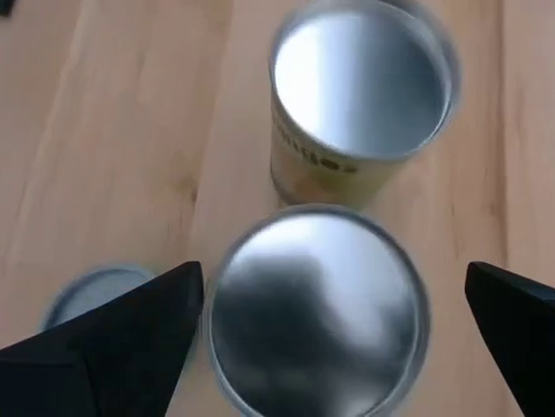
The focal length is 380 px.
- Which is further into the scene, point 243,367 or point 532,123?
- Point 532,123
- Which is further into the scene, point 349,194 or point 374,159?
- Point 349,194
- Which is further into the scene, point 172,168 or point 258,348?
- Point 172,168
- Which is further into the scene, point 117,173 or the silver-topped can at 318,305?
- Point 117,173
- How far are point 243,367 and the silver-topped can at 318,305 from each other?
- Roughly 3 cm
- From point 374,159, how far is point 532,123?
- Roughly 18 cm
